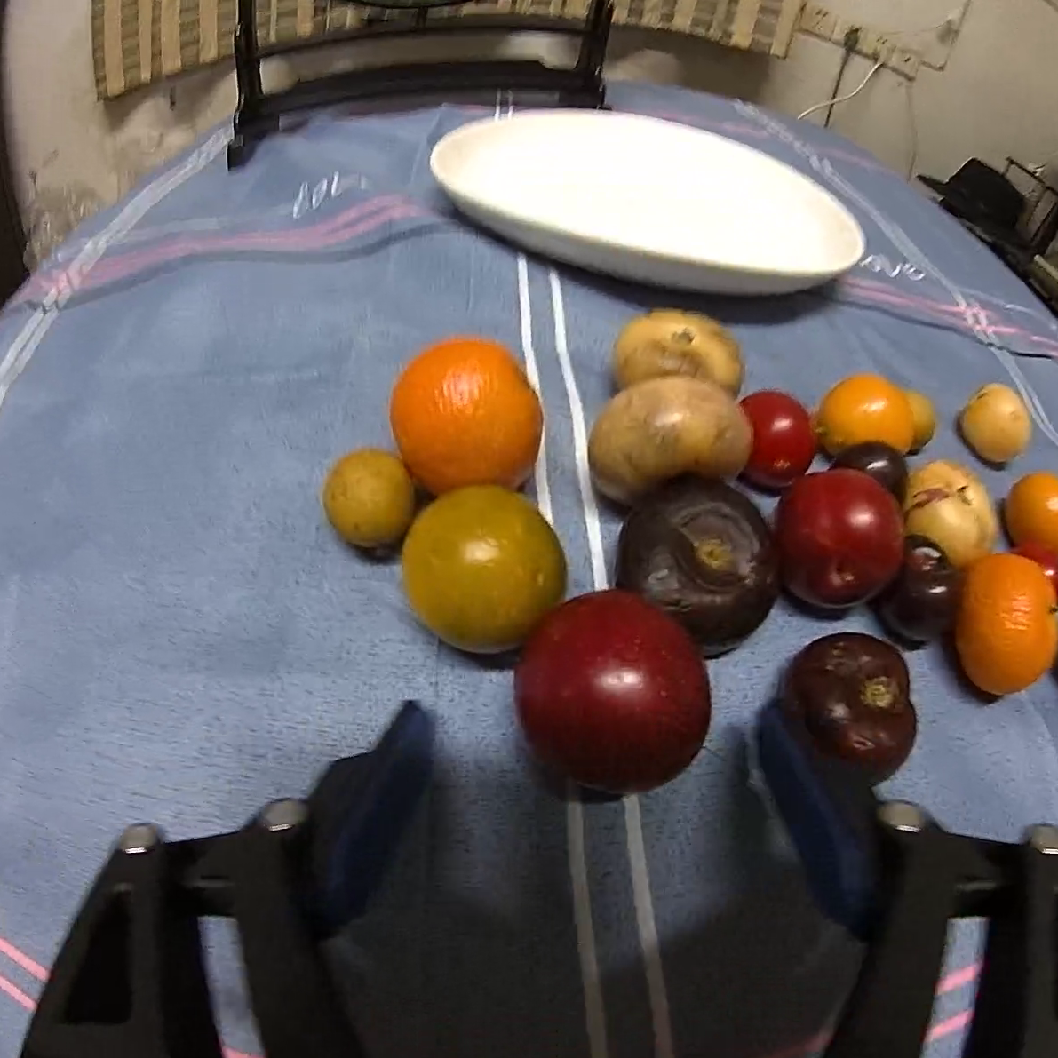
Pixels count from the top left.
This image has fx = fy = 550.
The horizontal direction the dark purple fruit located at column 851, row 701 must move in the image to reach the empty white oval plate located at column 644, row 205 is left.
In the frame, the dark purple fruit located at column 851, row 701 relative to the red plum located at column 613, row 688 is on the right.
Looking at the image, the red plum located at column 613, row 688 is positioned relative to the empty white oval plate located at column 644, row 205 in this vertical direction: down.
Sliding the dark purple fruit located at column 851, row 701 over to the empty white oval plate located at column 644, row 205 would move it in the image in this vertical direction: up.
